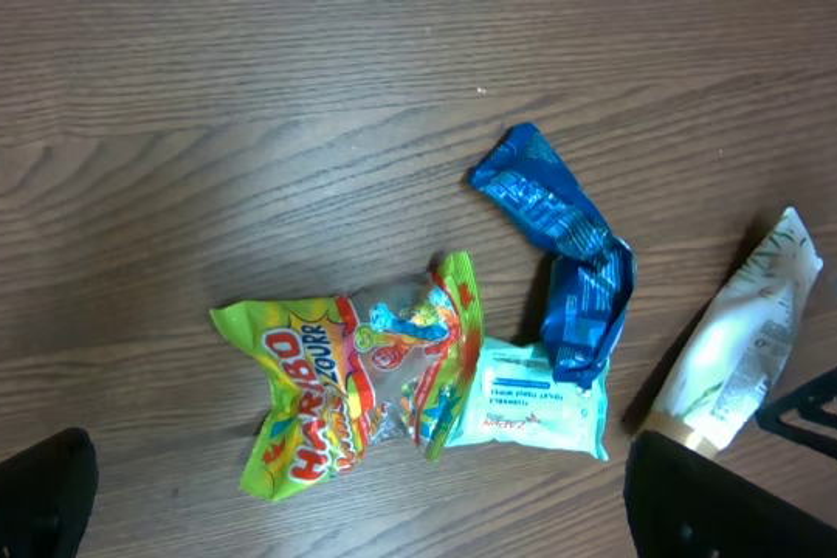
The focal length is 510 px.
I need to line up with the white tube at (726, 372). How far sideways, in metres? Number only. Count left as positive.
-0.267
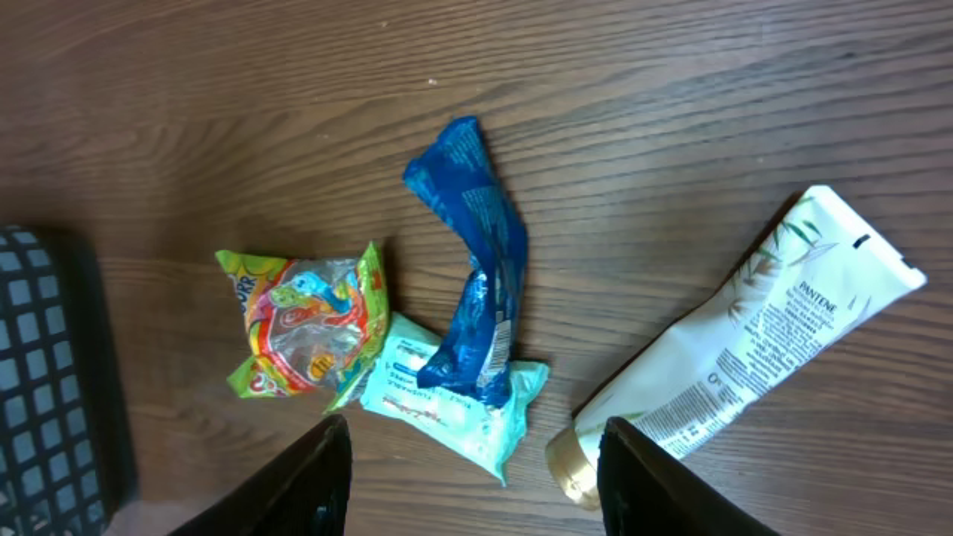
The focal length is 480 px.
I need to line up with the blue wrapper at (451, 179). How far sideways, in metres? Number only. Count left as positive.
+0.013
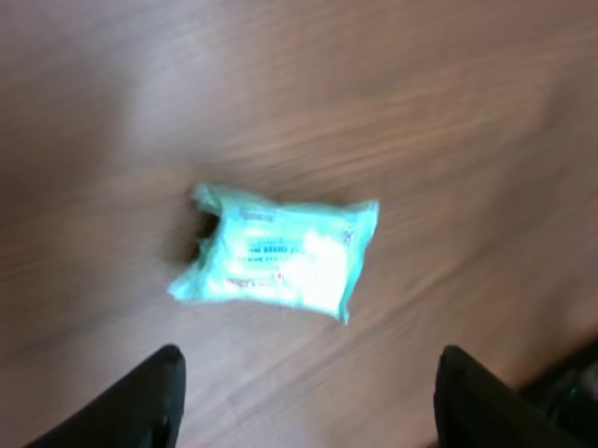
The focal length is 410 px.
I need to line up with the pale blue-and-white packet at (282, 253). How far sideways, in metres? Number only. Count left as positive.
+0.014
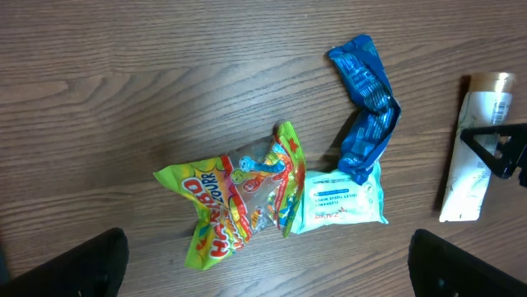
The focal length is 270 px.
I need to line up with the packet at (339, 201). How far sideways, in metres? Number only. Use signs: + is left.
-0.093
